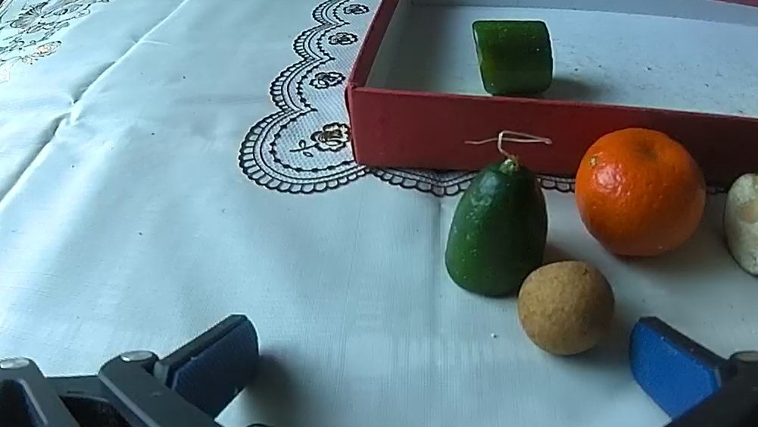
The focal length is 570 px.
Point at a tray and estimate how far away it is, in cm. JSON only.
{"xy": [659, 48], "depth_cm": 30.9}
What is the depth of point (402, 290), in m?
0.172
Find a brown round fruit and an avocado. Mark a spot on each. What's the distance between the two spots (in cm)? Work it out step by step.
Brown round fruit: pixel (567, 302), depth ≈ 14.3 cm
Avocado: pixel (500, 223), depth ≈ 15.8 cm
Difference across the image ≈ 2.6 cm
Depth difference = 15.8 - 14.3 = 1.5 cm
Straight-line distance = sqrt(difference across the image^2 + depth difference^2) = sqrt(2.6^2 + 1.5^2) = 3.0 cm
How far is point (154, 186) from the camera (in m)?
0.211
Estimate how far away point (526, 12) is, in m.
0.346
